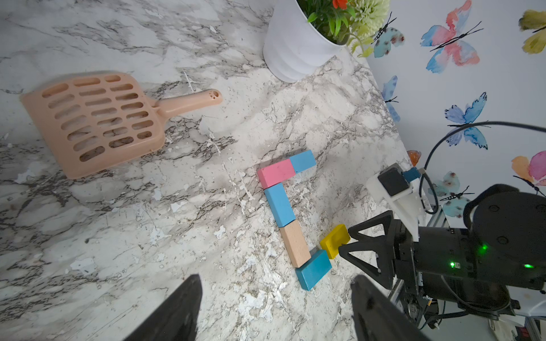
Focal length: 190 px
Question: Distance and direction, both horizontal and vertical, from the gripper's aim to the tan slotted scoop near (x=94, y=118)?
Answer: About 7.0 in to the left and 1.9 in up.

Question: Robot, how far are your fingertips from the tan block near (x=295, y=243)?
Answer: It measures 7.8 in.

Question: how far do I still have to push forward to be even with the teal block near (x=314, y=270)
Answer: 5.4 in forward.

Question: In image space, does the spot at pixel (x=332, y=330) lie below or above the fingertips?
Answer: The spot at pixel (x=332, y=330) appears below the fingertips in the photo.

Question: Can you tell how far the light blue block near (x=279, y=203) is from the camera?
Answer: Depth: 11.4 in.

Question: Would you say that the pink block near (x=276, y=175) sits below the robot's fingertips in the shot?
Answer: No.

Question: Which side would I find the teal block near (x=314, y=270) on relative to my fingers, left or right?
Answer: Right, that's it.

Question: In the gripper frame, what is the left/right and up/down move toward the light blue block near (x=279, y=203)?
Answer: The in-plane displacement from the gripper axis to the light blue block near (x=279, y=203) amounts to 0.2 in to the right and 3.1 in down.

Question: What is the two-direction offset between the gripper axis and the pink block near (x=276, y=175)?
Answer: In the gripper's frame, pointing the fingers straight at the pink block near (x=276, y=175) calls for a shift of 0.1 in to the right and 1.9 in down.

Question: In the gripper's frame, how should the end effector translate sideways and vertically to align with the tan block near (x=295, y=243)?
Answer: In the gripper's frame, pointing the fingers straight at the tan block near (x=295, y=243) calls for a shift of 1.2 in to the right and 5.1 in down.

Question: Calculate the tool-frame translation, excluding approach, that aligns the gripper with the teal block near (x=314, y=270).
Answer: The alignment correction needed for the teal block near (x=314, y=270) in the gripper's own frame is 2.3 in to the right and 6.6 in down.

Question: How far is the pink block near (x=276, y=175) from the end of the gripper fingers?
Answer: 8.2 in.

